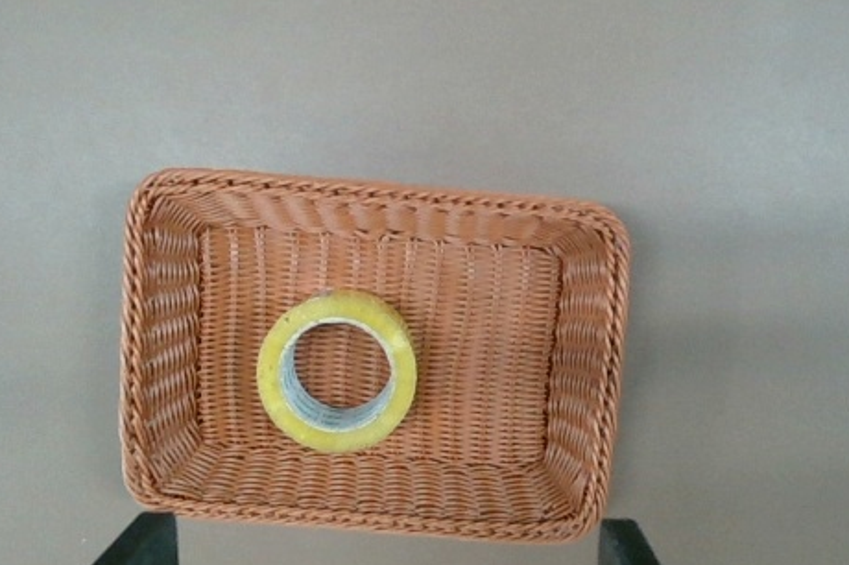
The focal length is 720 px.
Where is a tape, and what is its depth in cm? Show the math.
Pixel: (325, 427)
Edges: (257, 371), (416, 371)
Apparent size = 416 - 257 = 159 px
True size ≈ 11.1 cm
Depth = focal length * true size / apparent size = 720 * 11.1 / 159 = 50.3 cm
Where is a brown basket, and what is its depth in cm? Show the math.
Pixel: (506, 287)
Edges: (122, 337), (619, 374)
Apparent size = sqrt((619 - 122)^2 + (374 - 337)^2) = 498 px
True size ≈ 34.5 cm
Depth = focal length * true size / apparent size = 720 * 34.5 / 498 = 49.9 cm
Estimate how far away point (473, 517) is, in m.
0.52
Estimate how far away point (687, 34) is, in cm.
53.4
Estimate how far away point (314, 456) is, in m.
0.56
